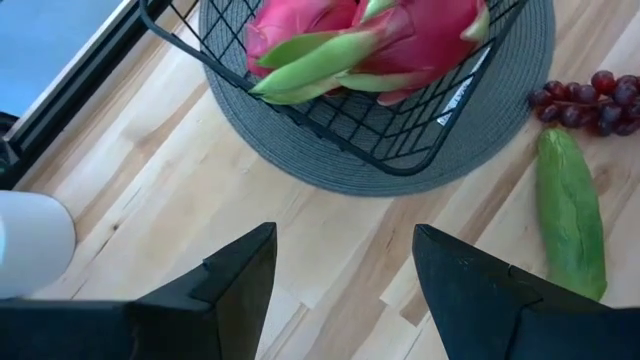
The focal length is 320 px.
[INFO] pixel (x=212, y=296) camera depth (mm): 60
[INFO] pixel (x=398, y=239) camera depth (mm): 313
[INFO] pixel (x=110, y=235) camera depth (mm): 320
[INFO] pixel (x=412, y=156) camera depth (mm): 321
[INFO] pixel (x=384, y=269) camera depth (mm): 310
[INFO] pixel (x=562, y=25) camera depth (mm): 334
